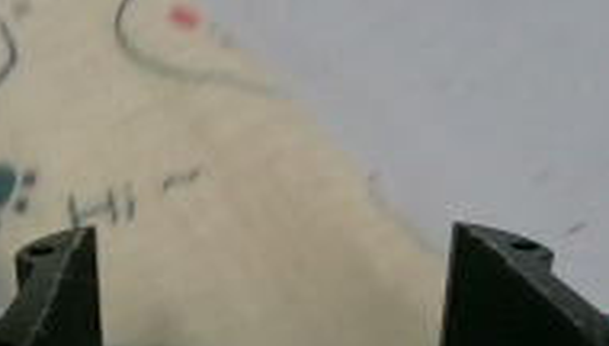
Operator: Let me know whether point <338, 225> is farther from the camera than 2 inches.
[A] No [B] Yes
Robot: [B]
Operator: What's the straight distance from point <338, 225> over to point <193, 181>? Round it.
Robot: 1 inch.
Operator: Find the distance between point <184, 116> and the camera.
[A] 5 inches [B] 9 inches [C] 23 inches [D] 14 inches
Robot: [A]
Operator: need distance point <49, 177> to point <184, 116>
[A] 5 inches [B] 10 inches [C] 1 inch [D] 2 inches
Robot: [C]
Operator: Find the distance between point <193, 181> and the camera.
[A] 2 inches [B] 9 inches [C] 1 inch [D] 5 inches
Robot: [D]
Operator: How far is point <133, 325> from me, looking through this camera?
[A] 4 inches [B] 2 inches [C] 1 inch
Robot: [A]
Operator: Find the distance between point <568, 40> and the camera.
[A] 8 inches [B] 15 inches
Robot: [A]
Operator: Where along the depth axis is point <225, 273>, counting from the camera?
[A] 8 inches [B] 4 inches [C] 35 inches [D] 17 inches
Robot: [B]
